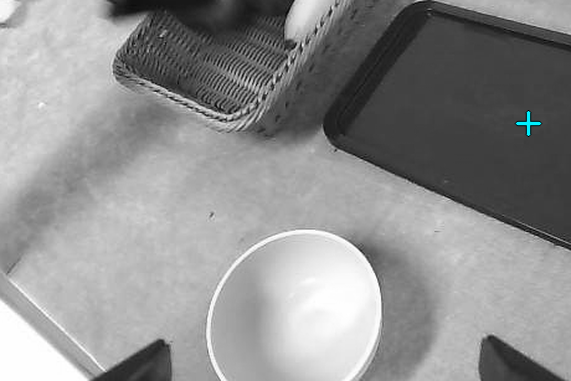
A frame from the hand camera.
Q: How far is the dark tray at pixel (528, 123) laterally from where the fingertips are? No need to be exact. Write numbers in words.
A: right by one hundred fifty millimetres
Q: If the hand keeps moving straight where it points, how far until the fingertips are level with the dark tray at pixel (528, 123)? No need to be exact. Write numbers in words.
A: three hundred eleven millimetres
